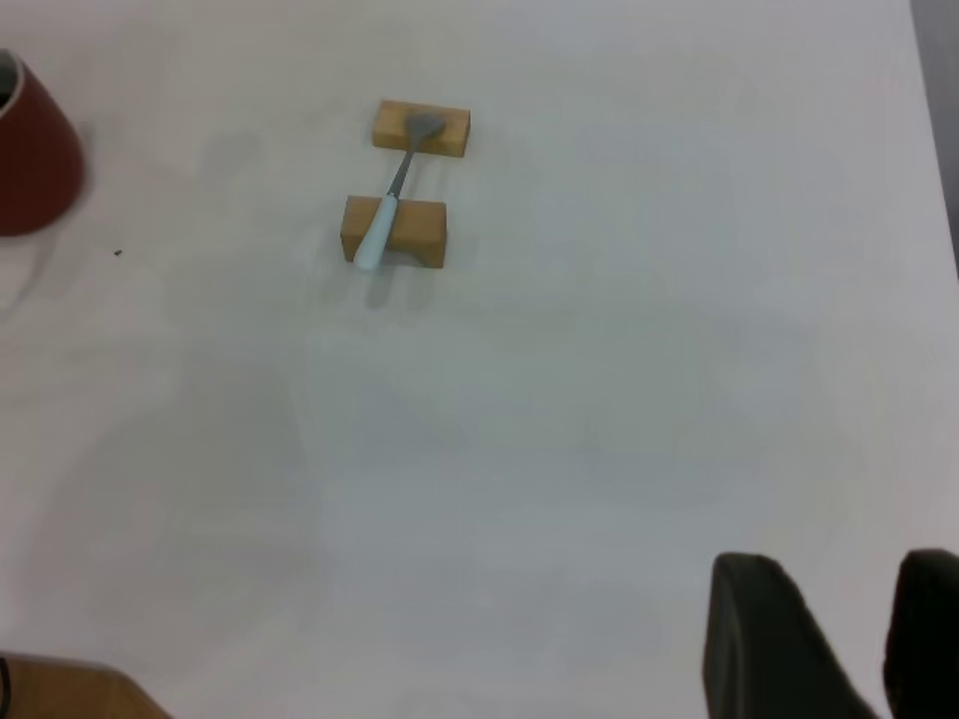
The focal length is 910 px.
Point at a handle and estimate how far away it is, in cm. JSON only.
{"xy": [367, 258], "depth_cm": 51.5}
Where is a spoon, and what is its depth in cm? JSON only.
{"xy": [424, 126], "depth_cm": 57.7}
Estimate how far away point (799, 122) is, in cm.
61.1
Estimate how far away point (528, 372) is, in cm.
51.6
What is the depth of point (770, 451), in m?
0.498
